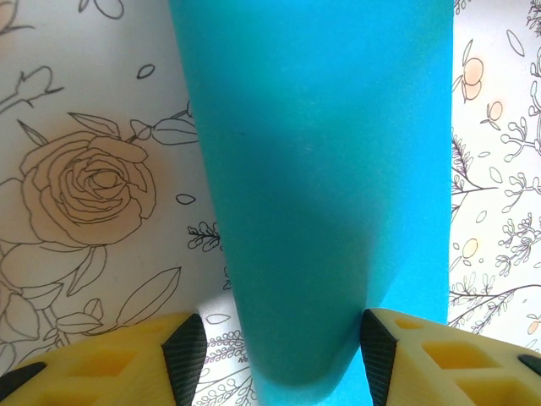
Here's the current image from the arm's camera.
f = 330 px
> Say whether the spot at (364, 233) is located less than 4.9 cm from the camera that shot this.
Nope.
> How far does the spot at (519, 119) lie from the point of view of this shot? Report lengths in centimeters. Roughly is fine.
The depth is 13 cm.
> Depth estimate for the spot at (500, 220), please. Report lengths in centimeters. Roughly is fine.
Close to 14 cm.
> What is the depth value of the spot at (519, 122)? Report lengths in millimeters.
Approximately 127 mm.
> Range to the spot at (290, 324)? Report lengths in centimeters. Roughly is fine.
Somewhere near 10 cm.
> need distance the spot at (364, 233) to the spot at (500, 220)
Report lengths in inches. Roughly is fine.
Close to 3 in.
